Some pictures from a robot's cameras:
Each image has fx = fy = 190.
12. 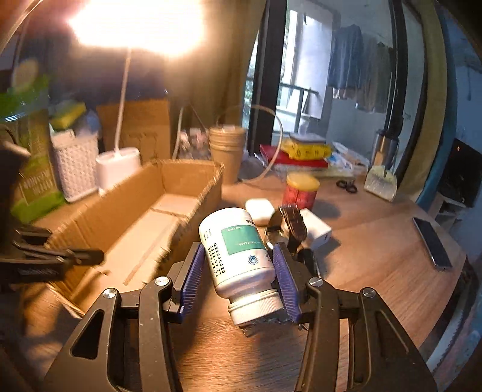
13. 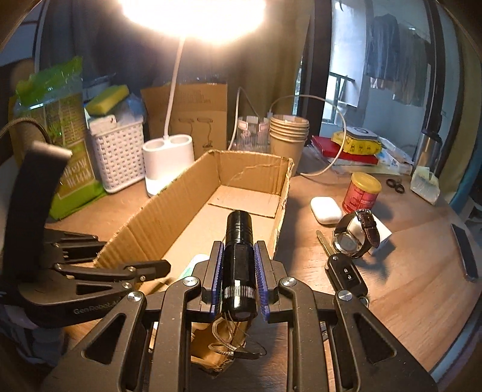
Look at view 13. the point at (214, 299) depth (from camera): 7.1 centimetres
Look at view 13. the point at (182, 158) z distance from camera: 30.9 centimetres
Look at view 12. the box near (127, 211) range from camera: 23.2 centimetres
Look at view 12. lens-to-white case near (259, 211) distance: 27.9 centimetres
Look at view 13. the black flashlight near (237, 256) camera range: 10.8 centimetres
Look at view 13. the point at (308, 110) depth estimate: 52.0 centimetres
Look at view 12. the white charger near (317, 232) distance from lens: 23.0 centimetres
